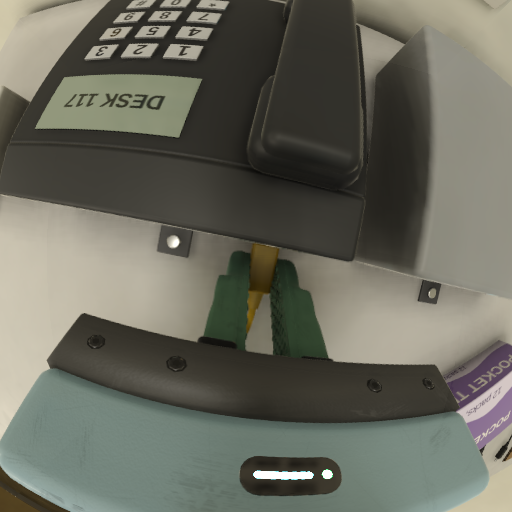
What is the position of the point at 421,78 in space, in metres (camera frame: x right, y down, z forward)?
(0.101, -0.108, 0.114)

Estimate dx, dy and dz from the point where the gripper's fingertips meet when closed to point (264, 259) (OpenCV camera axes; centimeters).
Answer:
(0.2, -0.6, -0.8)

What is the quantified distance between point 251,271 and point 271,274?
0.01 m

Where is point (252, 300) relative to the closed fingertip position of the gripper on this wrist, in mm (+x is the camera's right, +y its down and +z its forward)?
(-4, 17, -4)

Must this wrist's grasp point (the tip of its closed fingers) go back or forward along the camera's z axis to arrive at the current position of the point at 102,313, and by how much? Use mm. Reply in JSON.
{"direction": "forward", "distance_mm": 34}

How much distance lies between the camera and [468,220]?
112 millimetres

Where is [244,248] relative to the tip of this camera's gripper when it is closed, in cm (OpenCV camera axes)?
(-1.1, -1.4, 3.8)

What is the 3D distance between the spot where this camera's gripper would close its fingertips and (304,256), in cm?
5.3

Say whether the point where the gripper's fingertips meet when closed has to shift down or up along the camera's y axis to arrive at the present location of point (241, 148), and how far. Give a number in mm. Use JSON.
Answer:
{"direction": "up", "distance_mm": 53}

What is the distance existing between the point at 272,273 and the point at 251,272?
0.46 inches

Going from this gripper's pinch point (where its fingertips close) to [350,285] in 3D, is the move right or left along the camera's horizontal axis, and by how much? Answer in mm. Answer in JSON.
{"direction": "right", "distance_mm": 71}

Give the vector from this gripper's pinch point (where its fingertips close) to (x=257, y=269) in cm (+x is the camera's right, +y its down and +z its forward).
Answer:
(-0.2, -0.1, -0.8)

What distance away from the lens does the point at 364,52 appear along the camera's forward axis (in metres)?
0.18

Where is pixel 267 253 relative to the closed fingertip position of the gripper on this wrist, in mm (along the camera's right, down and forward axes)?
(4, -10, -8)

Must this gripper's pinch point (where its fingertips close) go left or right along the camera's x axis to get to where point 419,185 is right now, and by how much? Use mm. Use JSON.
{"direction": "right", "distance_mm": 84}

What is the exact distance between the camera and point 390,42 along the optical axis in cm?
18.2

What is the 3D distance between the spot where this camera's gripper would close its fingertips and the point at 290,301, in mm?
43

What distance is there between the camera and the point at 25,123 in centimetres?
9.4

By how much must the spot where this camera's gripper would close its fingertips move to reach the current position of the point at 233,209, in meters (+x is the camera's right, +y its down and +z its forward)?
(-0.011, -0.027, -0.049)

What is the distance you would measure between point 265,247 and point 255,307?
35mm
